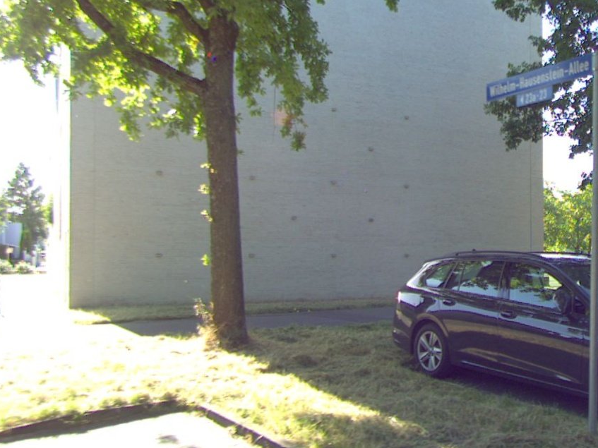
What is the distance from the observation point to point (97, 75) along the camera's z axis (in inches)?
395

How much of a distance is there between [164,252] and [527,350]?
15.5 meters

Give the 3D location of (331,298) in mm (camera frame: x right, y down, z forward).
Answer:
(1028, 2187, 21557)

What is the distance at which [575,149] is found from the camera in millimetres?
16475

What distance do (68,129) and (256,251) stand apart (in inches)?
233

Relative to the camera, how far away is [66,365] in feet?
28.0

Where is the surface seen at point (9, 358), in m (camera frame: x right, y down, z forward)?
(-3.44, 1.59, 9.33)

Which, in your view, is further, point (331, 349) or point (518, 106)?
point (518, 106)

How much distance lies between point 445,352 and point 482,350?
0.66 metres

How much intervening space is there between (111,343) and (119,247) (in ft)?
34.0

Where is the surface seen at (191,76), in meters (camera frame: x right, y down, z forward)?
(-1.36, -1.87, 9.75)

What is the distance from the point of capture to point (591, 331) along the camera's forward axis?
19.4 ft

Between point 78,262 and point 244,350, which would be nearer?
point 244,350

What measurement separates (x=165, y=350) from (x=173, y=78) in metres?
3.38

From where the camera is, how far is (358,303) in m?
18.3

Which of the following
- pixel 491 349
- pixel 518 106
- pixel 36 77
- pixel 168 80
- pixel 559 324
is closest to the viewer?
pixel 559 324

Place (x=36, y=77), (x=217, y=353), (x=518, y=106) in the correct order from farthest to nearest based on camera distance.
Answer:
(x=518, y=106), (x=36, y=77), (x=217, y=353)

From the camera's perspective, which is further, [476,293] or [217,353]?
[217,353]

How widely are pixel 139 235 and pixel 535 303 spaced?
1559 centimetres

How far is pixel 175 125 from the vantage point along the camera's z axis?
9366 millimetres

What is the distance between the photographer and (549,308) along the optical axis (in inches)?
253

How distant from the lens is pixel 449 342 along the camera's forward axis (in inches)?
303

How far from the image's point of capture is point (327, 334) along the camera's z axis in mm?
10158
